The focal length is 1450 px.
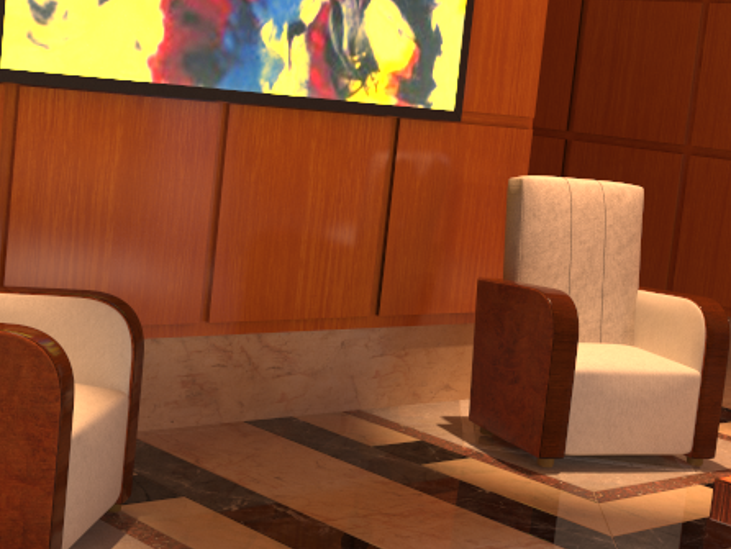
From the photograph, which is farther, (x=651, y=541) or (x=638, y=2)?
(x=638, y=2)

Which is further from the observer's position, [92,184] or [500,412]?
[500,412]

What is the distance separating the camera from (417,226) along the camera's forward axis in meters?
5.57

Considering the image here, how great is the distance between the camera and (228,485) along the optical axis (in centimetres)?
437

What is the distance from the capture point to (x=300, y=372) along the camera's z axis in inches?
210

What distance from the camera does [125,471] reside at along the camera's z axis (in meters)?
3.92

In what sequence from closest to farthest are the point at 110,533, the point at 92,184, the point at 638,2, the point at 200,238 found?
the point at 110,533 < the point at 92,184 < the point at 200,238 < the point at 638,2

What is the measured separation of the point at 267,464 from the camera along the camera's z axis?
4649 millimetres

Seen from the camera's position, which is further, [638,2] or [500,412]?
[638,2]

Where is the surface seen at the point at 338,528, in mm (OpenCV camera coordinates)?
(-76, 707, 4071)

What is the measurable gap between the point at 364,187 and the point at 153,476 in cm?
148

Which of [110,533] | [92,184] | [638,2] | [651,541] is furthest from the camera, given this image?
[638,2]

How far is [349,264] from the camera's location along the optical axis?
17.6 ft

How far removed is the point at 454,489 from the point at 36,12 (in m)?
1.95

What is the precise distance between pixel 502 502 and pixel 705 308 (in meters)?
1.18

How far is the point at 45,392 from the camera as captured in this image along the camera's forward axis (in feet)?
10.7

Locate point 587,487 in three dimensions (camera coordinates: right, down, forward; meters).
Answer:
(0.73, 0.70, 4.80)

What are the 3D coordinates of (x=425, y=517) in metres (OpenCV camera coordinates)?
(0.17, 0.71, 4.27)

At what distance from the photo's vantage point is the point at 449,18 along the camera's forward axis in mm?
5411

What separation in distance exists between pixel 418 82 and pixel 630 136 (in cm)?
289

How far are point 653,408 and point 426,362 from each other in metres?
1.04

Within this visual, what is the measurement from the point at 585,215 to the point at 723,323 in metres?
0.63

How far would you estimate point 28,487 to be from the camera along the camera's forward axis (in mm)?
3285
